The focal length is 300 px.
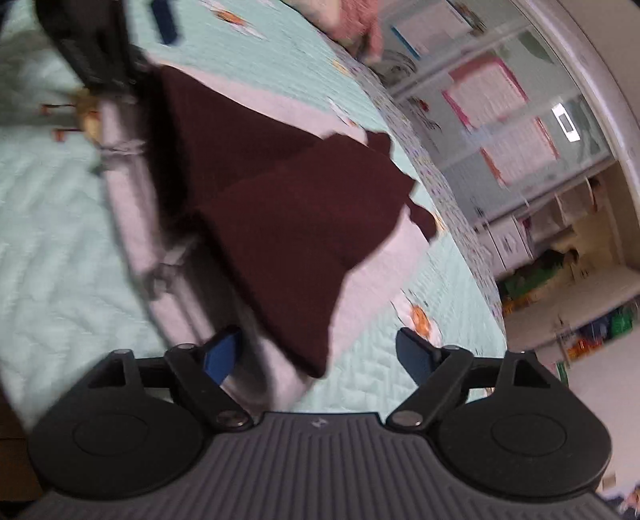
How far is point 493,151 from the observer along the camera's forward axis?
1968 mm

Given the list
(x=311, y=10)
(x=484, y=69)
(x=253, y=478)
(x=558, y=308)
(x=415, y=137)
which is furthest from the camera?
(x=558, y=308)

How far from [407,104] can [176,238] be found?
2.527m

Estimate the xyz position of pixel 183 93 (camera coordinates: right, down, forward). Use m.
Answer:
(-0.082, -0.098, 0.141)

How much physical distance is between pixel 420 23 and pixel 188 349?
9.346 feet

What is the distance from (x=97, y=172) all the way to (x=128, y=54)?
65 millimetres

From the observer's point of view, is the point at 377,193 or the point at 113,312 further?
the point at 377,193

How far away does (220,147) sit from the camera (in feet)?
0.542

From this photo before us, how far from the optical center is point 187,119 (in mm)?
139

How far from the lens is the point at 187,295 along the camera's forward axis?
127 millimetres

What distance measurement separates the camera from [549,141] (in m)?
1.715

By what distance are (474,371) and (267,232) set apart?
0.120m

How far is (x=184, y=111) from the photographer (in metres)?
0.138

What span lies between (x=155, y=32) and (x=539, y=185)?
2.571m

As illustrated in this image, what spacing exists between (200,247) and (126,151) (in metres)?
0.070

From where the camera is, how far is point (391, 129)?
927 mm

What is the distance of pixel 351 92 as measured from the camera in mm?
714

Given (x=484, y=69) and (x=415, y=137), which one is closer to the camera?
(x=415, y=137)

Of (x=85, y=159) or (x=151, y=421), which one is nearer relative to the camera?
(x=151, y=421)

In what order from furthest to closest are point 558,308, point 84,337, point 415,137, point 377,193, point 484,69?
point 558,308, point 484,69, point 415,137, point 377,193, point 84,337

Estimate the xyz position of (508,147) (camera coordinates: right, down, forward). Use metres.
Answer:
(1.468, -0.903, 1.900)

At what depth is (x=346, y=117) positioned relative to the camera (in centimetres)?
53.7

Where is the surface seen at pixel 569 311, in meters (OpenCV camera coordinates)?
(2.252, 0.456, 1.993)
